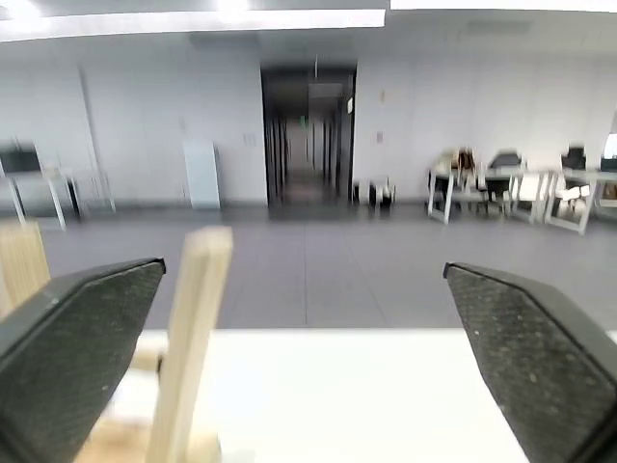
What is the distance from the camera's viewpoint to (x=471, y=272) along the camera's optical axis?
0.288ft

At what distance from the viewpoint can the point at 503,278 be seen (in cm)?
7.6

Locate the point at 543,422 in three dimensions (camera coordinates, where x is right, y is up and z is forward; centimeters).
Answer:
(5.2, -3.9, 6.4)

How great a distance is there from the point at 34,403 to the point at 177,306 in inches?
4.61

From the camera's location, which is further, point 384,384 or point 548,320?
point 384,384

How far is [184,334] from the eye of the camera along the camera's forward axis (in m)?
0.18

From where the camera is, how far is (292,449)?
284mm

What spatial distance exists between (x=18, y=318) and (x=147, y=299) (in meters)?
0.03

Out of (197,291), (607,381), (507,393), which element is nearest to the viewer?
(607,381)

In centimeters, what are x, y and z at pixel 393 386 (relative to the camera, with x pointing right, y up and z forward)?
(10.5, -16.9, 35.7)

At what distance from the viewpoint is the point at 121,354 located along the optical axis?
83 millimetres

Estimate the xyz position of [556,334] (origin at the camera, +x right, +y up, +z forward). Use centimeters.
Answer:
(5.3, -1.8, 6.1)

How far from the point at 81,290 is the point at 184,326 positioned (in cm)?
11.6

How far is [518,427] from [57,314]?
0.11 meters

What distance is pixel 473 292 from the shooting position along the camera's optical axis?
86mm

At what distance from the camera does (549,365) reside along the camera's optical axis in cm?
6.3

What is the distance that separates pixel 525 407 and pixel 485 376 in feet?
0.05

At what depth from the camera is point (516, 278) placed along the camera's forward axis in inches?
2.96

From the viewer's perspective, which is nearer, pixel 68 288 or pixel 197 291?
pixel 68 288

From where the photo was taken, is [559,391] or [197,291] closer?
[559,391]

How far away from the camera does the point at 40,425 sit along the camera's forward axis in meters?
0.06

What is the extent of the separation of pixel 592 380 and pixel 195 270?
0.16 metres

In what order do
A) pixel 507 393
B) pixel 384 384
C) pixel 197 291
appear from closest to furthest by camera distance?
pixel 507 393 < pixel 197 291 < pixel 384 384
